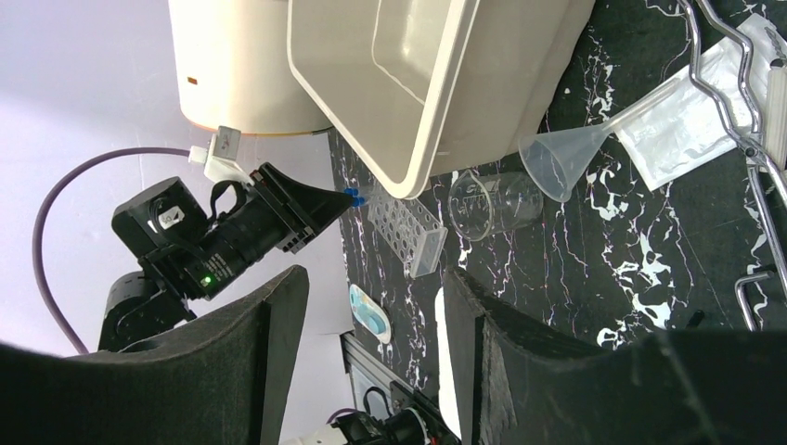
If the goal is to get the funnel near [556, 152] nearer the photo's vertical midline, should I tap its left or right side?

right

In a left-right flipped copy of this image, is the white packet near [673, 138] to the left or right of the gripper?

left

